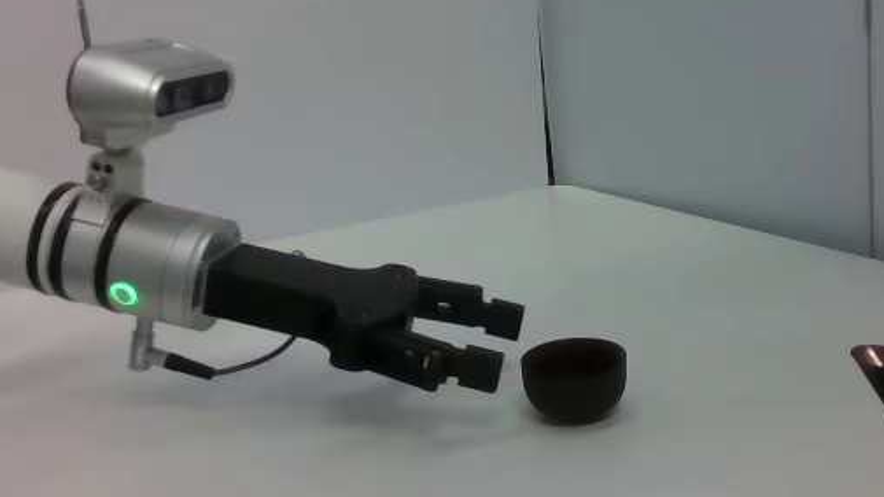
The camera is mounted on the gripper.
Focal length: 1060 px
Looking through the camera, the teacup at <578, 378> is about 49.0 cm away.
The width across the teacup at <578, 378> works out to 4.8 cm.
